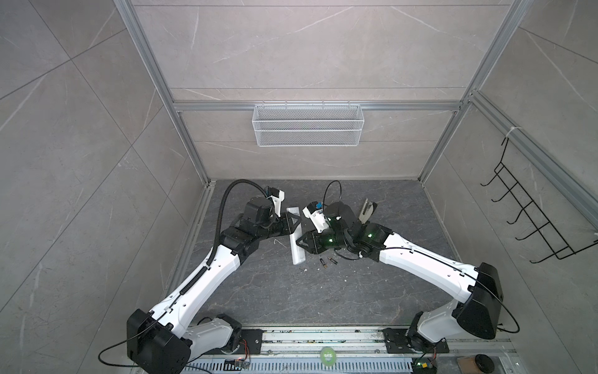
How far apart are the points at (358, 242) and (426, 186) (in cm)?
92.3
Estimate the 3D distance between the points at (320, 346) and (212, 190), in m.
0.881
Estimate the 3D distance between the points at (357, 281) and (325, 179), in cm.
56.1
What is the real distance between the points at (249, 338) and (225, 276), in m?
0.381
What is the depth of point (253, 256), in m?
0.949
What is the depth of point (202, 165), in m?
1.191
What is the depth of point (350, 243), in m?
0.562
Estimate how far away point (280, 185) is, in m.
1.202
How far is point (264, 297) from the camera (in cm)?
84.4
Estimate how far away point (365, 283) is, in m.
0.875
